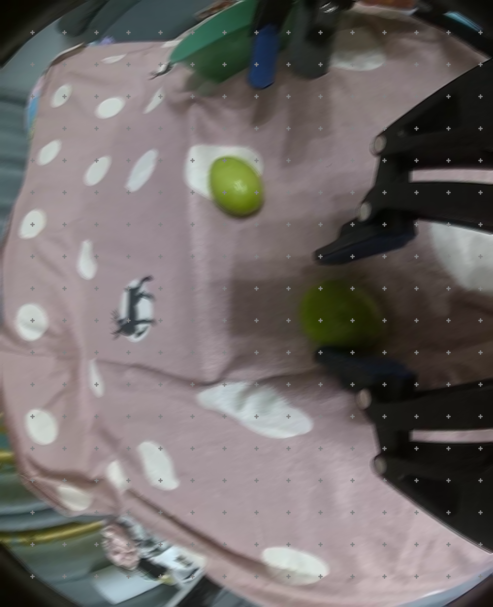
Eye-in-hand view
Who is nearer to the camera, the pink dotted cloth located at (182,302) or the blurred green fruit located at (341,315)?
the blurred green fruit
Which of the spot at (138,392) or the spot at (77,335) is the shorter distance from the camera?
the spot at (138,392)
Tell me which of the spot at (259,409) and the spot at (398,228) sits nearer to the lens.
the spot at (398,228)
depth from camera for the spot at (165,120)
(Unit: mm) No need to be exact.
250 mm
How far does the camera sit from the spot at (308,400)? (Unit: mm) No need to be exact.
106 mm
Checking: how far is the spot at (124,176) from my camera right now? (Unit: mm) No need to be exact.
284 mm
